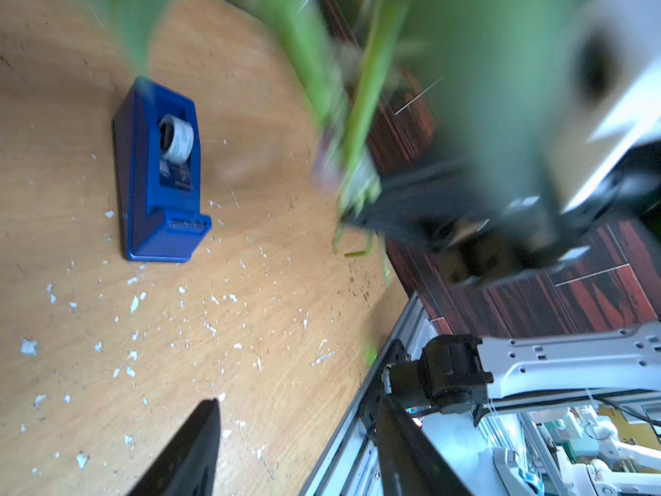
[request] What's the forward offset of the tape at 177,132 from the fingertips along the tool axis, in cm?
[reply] 21.5 cm
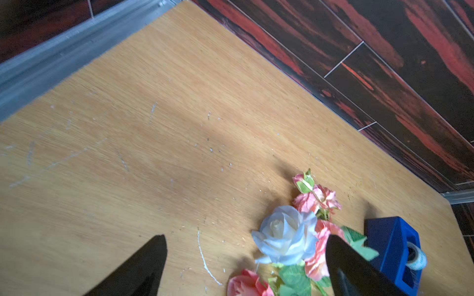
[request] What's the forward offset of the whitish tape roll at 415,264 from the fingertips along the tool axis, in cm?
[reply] 10.3 cm
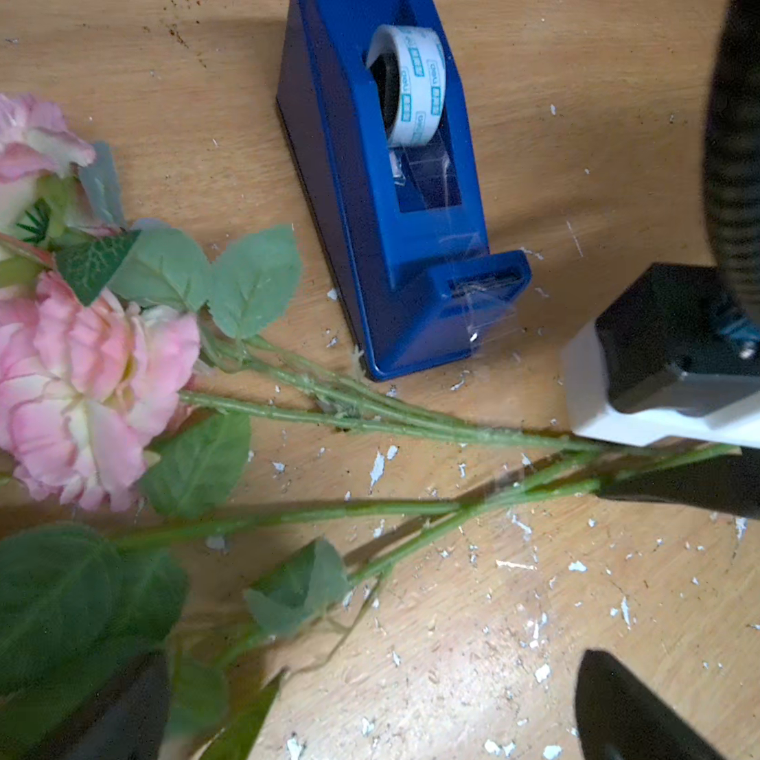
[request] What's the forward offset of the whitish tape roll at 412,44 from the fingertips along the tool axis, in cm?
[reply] 14.8 cm
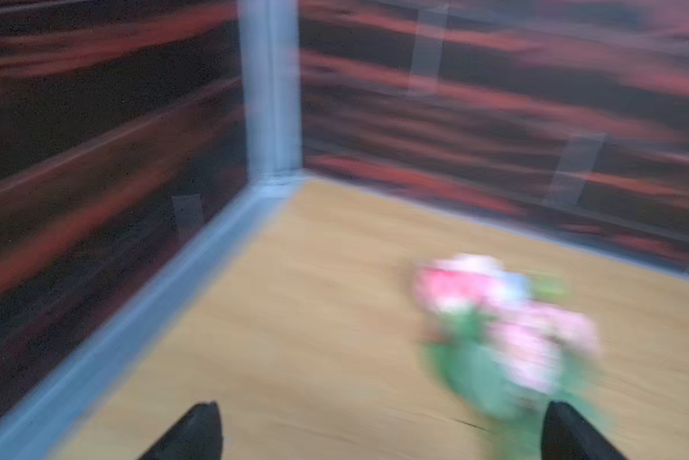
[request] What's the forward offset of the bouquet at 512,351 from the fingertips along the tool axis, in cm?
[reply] 20.9 cm
